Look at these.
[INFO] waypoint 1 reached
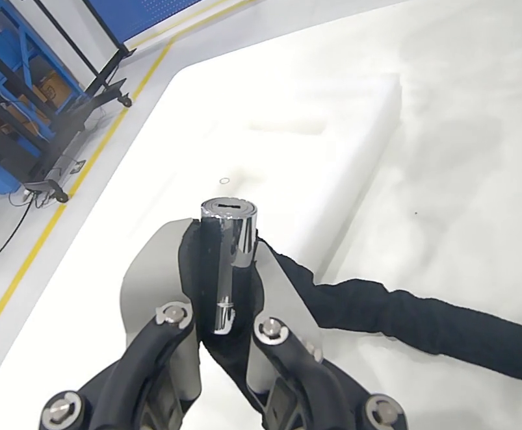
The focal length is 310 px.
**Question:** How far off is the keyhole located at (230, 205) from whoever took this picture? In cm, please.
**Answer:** 11.5

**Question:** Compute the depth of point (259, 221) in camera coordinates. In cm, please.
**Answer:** 26.3

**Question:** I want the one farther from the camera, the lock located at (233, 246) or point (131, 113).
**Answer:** point (131, 113)

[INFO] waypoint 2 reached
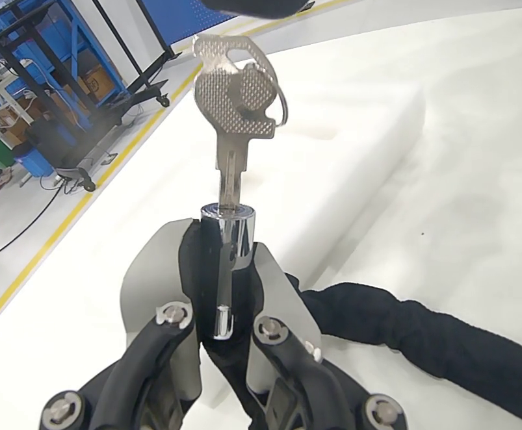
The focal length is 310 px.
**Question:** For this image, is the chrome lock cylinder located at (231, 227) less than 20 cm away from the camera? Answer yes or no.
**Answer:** Yes.

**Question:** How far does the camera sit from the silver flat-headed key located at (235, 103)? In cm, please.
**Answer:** 10.9

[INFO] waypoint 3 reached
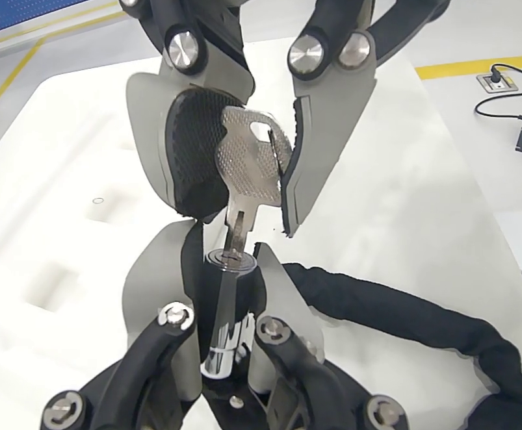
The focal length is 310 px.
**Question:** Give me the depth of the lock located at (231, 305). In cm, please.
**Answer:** 10.3

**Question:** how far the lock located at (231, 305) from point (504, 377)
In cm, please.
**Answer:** 18.0

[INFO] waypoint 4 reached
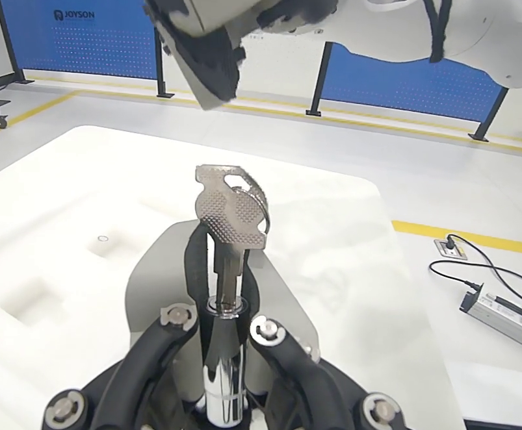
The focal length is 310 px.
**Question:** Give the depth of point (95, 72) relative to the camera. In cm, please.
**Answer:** 305.4

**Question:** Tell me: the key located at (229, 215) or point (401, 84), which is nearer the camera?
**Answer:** key located at (229, 215)

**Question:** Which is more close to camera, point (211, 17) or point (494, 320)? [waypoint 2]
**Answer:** point (494, 320)

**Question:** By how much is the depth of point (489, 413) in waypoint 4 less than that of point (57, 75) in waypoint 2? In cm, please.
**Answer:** 199.6

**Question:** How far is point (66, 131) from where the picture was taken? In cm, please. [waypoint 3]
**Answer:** 42.8

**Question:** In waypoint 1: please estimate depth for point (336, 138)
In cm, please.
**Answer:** 29.0

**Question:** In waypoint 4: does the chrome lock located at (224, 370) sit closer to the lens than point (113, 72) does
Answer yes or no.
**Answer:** Yes.

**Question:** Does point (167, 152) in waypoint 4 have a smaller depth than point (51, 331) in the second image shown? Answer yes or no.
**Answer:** No.

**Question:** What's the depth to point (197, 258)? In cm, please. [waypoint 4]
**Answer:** 10.6

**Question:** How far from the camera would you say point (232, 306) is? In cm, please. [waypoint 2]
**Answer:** 11.2

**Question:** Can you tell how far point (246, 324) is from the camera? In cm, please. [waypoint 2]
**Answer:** 11.3

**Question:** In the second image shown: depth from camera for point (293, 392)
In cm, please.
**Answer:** 7.2

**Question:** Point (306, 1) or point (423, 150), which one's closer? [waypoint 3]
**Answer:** point (423, 150)

